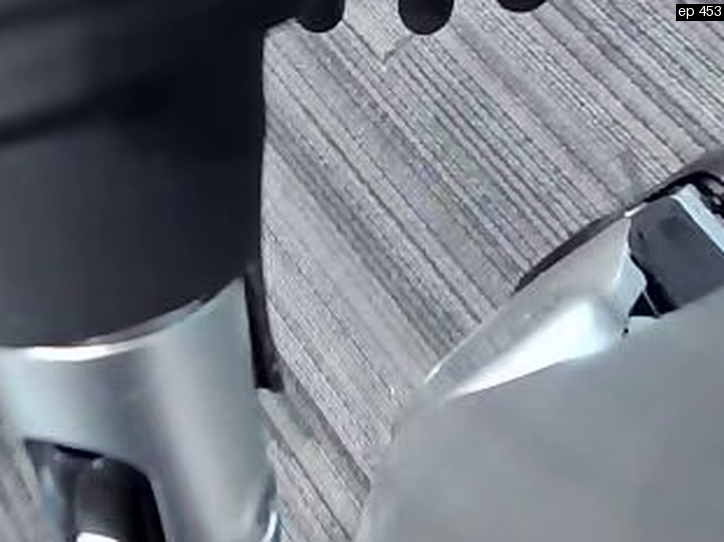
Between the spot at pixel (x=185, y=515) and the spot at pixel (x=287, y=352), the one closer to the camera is the spot at pixel (x=185, y=515).
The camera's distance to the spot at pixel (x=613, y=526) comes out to 136 mm.
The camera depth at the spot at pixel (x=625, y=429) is 142 mm.
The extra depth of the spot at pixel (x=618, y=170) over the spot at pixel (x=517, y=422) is 329 mm.
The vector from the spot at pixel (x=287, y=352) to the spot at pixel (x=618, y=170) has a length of 275 mm.
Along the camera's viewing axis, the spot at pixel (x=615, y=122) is 491 mm out.
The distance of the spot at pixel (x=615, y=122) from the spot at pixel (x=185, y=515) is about 481 mm.
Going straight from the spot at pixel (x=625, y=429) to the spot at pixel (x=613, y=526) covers 18 mm.
